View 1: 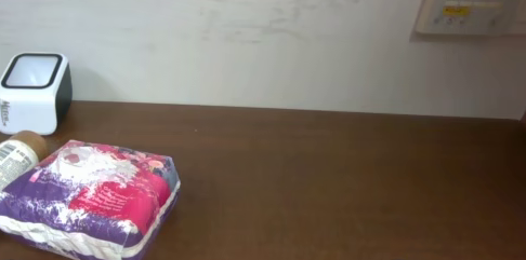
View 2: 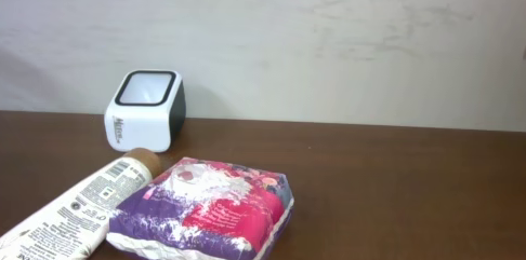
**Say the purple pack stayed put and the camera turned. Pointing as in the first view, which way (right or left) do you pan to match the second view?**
left

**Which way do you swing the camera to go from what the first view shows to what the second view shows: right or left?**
left

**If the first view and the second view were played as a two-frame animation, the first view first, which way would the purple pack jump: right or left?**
right

